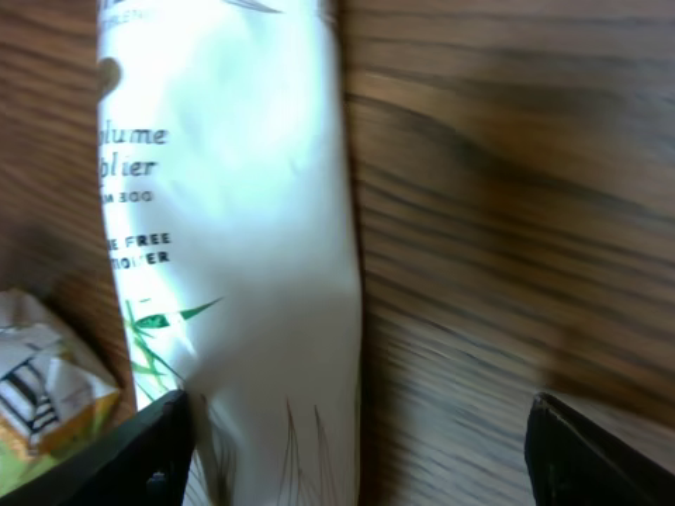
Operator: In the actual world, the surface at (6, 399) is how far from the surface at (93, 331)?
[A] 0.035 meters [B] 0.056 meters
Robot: [A]
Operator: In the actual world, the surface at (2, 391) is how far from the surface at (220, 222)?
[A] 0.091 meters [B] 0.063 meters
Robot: [A]
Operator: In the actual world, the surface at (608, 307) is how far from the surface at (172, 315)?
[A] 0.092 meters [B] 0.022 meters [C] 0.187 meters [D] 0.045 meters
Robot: [A]
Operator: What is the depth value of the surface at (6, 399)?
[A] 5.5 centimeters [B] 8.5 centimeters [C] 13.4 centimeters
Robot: [C]
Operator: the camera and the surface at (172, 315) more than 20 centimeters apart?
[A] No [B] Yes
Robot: [A]
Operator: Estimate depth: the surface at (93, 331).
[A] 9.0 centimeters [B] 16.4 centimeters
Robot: [B]
